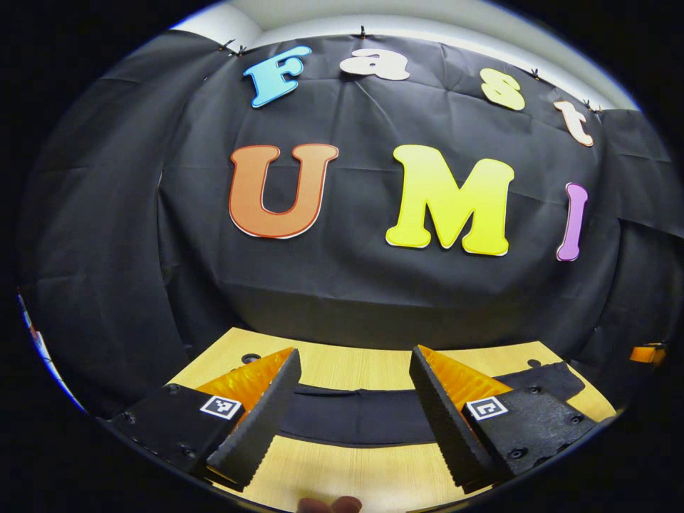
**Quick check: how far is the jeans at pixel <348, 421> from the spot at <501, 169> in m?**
0.793 m

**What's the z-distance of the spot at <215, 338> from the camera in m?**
0.712 m

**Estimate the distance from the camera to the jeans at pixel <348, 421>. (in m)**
0.328 m

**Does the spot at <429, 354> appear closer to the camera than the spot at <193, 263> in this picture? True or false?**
true

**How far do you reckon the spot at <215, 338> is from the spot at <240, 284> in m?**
0.324 m

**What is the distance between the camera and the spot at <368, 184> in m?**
0.546 m

